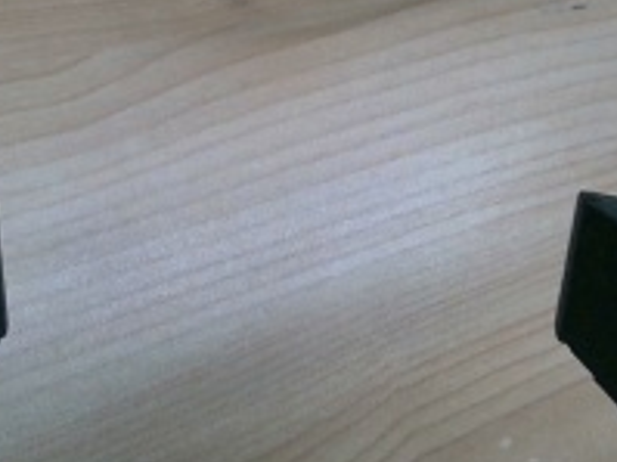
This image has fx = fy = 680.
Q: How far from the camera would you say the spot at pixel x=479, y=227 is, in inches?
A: about 6.8 in
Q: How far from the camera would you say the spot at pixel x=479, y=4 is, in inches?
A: about 8.5 in
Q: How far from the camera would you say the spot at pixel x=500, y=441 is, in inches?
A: about 5.9 in
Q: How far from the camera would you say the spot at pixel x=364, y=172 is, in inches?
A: about 6.8 in
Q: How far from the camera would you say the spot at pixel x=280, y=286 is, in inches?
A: about 6.0 in
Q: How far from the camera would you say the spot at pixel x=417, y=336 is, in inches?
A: about 6.1 in
